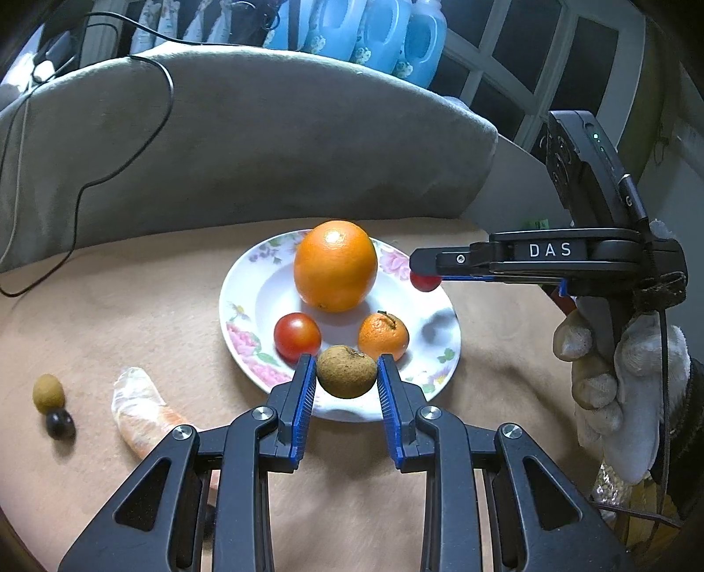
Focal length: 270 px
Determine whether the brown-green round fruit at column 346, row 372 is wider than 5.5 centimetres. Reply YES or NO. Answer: NO
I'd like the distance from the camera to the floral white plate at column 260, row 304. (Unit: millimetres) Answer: 194 millimetres
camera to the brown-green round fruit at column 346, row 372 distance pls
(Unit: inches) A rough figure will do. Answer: 4 inches
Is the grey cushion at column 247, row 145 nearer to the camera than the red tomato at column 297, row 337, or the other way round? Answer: the red tomato
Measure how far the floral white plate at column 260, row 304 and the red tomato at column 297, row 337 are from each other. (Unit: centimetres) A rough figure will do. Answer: 5 centimetres
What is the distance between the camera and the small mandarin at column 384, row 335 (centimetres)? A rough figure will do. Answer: 18 centimetres
